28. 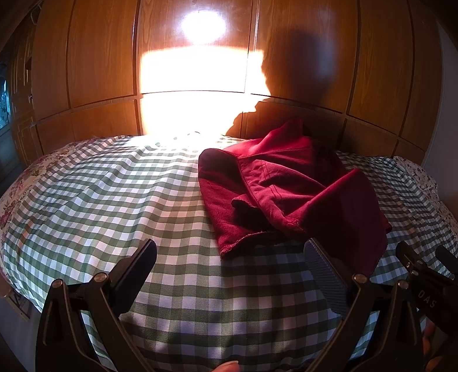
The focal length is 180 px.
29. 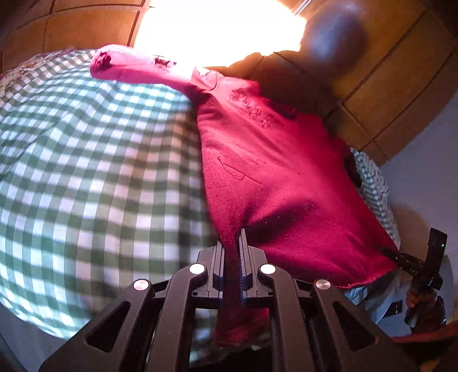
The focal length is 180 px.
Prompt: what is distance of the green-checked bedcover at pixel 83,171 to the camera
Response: Close to 0.140 m.

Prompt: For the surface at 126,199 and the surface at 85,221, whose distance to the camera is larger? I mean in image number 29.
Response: The surface at 126,199, I'd say.

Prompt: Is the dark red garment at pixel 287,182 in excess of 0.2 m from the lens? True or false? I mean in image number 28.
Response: true

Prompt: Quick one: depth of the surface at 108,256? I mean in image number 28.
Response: About 0.187 m from the camera.

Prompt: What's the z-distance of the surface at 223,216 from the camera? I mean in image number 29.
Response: That's 0.135 m.

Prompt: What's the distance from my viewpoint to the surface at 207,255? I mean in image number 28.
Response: The surface at 207,255 sits about 0.214 m away.

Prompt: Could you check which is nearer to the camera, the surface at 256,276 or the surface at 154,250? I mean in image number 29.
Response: The surface at 256,276, it seems.

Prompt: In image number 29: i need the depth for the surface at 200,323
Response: Close to 0.121 m.

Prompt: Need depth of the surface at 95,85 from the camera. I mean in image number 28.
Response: That's 0.478 m.

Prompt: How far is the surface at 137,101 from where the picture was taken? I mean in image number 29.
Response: 0.227 m.

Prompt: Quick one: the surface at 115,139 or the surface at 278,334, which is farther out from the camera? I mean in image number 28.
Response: It's the surface at 115,139.

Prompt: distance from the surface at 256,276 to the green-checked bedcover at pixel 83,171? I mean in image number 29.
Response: About 0.184 m.

